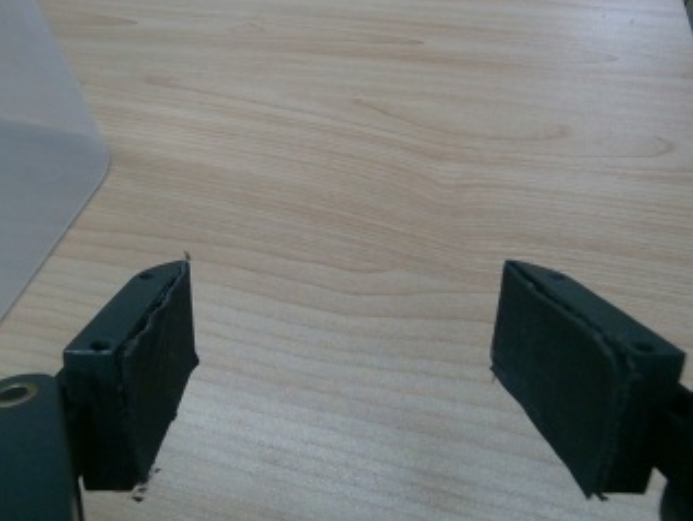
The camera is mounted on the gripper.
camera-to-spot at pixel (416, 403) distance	15.0 cm
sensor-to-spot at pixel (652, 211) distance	19.5 cm
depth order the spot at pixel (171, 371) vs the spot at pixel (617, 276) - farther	The spot at pixel (617, 276)
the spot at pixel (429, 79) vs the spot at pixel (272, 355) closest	The spot at pixel (272, 355)
